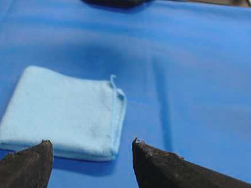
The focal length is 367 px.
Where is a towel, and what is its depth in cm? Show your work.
Location: (62, 113)
Opposite edges: (6, 107), (123, 120)
Span in pixels = sqrt((123 - 6)^2 + (120 - 107)^2) = 118 px
Real span: about 15.6 cm
Depth = focal length * real span / span in pixels = 367 * 15.6 / 118 = 48.5 cm
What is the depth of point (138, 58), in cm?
62.2
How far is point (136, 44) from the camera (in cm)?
65.5
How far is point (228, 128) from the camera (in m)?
0.52
